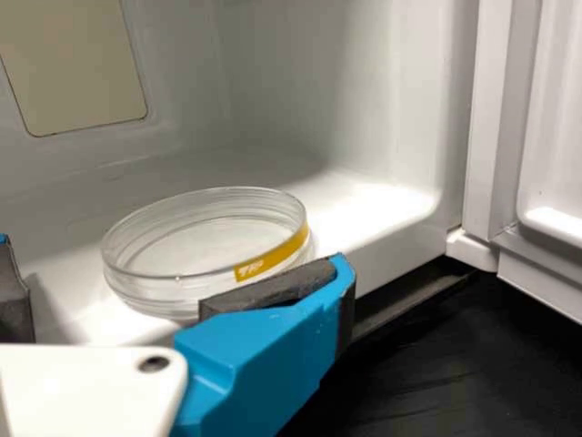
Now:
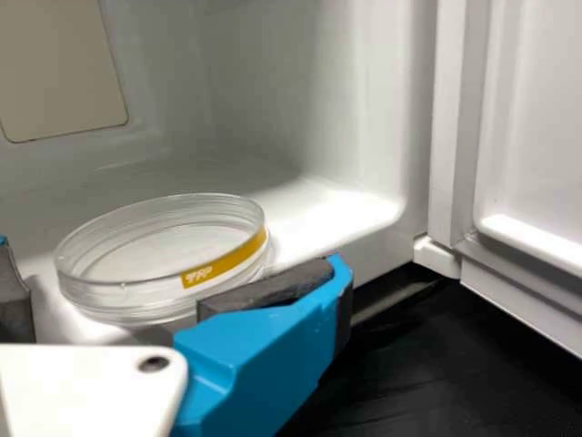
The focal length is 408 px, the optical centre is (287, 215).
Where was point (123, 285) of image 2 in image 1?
[177, 278]
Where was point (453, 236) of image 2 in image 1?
[491, 229]
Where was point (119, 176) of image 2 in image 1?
[141, 169]
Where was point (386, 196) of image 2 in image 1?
[419, 189]
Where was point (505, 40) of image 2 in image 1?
[556, 32]
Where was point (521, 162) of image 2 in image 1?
[570, 154]
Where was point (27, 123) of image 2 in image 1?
[49, 116]
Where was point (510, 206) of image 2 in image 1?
[556, 198]
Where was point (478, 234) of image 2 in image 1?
[520, 227]
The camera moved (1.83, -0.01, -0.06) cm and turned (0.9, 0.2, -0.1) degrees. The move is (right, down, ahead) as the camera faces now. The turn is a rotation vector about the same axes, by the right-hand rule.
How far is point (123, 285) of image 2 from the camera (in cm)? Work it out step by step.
Same point in image 1: (177, 278)
Lens distortion: small
Corrected for the turn = (177, 278) rotated by (-0.9, -0.2, 0.1) degrees = (175, 284)
Parallax in x = 175 − 123 = 52 px
Pixels from centre = 175 − 287 = -112 px
Depth = (focal length × move right − pixels from centre × move ahead) ÷ parallax = (408 × 1.83 − (-112) × (-0.06)) ÷ 52 = (746.64 − 6.72) ÷ 52 = 739.92 ÷ 52 = 14.2 cm
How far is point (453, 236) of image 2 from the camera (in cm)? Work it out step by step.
Same point in image 1: (491, 229)
Lens distortion: small
Corrected for the turn = (491, 229) rotated by (-0.9, -0.2, 0.1) degrees = (489, 236)
Parallax in x = 489 − 453 = 36 px
Pixels from centre = 489 − 287 = 202 px
Depth = (focal length × move right − pixels from centre × move ahead) ÷ parallax = (408 × 1.83 − 202 × (-0.06)) ÷ 36 = (746.64 − (-12.12)) ÷ 36 = 758.76 ÷ 36 = 21.1 cm
